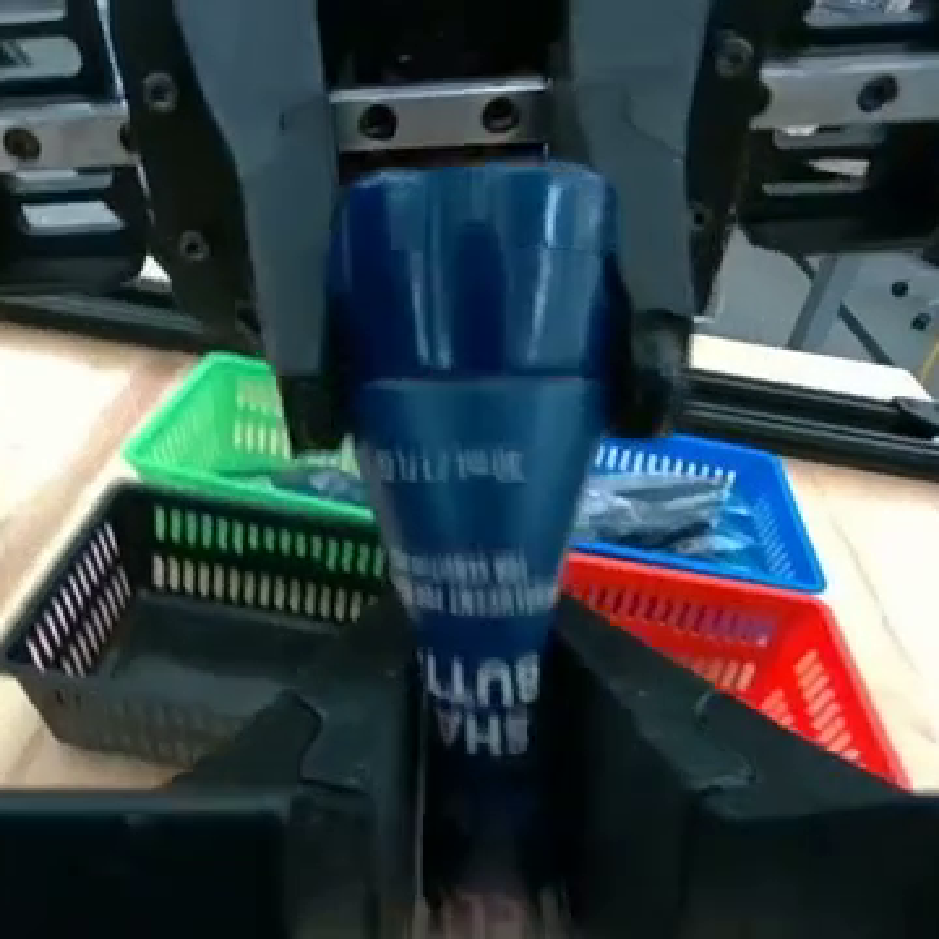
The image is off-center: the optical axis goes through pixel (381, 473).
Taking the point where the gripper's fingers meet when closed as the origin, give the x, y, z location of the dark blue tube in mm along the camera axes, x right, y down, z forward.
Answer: -3, -38, -38
